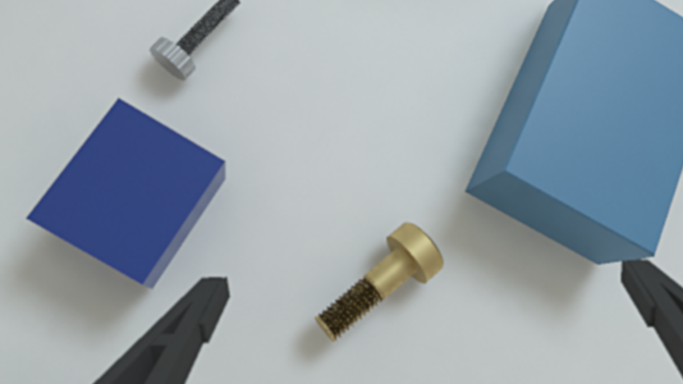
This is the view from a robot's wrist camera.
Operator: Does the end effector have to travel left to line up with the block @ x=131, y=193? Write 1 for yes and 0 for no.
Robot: 1
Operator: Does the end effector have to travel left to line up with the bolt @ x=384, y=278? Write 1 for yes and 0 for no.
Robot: 1
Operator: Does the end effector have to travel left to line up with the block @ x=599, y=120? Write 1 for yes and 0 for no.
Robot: 0
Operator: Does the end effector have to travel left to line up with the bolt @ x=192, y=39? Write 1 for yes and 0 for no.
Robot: 1
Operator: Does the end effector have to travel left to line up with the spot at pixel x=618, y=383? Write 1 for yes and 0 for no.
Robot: 0
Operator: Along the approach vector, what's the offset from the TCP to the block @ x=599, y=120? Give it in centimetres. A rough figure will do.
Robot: It's 7 centimetres.
